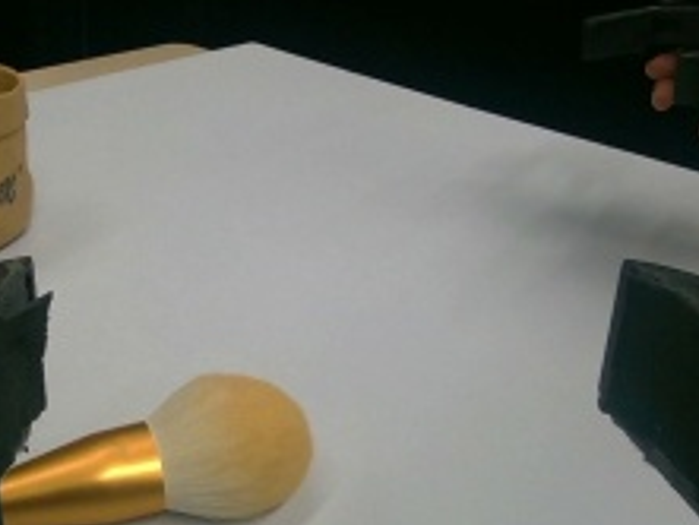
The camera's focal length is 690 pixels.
camera-to-point at (x=80, y=346) distance (centimeters) ... 27.2
camera-to-point at (x=134, y=520) distance (centimeters) ... 21.0
camera-to-point at (x=181, y=283) distance (centimeters) ... 32.5
camera-to-point at (x=327, y=466) distance (centimeters) ... 24.8
camera-to-point at (x=39, y=254) distance (centimeters) ... 32.0
camera-to-point at (x=134, y=494) distance (centimeters) ... 19.6
